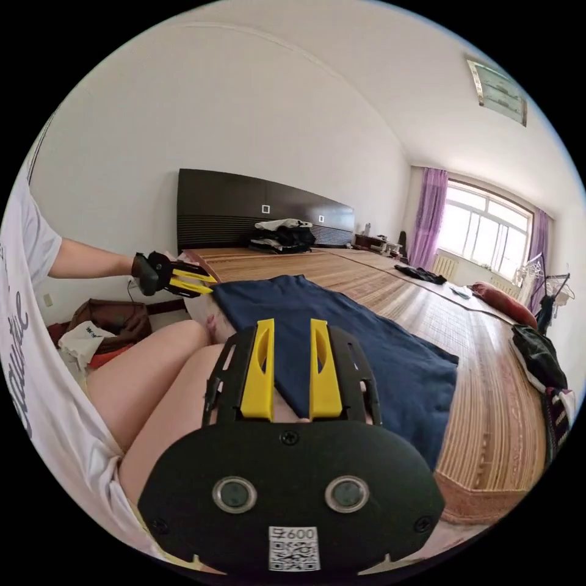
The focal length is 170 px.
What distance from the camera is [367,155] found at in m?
2.08

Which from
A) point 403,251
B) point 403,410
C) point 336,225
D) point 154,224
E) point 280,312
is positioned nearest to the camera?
point 403,410

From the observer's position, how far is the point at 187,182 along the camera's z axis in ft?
3.34

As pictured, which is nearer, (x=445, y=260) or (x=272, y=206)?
(x=272, y=206)

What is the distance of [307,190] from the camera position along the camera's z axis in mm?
1774

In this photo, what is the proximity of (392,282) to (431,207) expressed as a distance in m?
4.09

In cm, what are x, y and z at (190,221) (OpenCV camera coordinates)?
(-83.1, -63.6, 115.7)

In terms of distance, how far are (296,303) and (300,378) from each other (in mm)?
296

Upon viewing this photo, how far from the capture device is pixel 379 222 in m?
3.04

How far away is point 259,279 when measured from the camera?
2.387 feet

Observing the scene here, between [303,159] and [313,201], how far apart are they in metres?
0.52

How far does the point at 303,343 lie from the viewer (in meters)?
0.39

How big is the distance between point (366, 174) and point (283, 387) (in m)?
3.25

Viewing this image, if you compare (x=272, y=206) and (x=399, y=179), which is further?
(x=399, y=179)

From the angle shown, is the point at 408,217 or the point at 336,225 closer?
the point at 336,225

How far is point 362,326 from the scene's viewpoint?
0.49 metres

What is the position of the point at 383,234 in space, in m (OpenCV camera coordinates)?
(1.980, -1.459, 3.296)

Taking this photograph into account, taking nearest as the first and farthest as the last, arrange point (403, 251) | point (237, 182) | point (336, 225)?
1. point (237, 182)
2. point (336, 225)
3. point (403, 251)

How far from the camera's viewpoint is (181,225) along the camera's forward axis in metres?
1.12

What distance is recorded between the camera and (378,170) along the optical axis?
7.842ft

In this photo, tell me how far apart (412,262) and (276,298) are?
4490 millimetres

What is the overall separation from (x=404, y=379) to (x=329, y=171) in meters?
2.40

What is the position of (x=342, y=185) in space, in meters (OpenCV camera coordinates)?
(0.713, -1.645, 2.066)
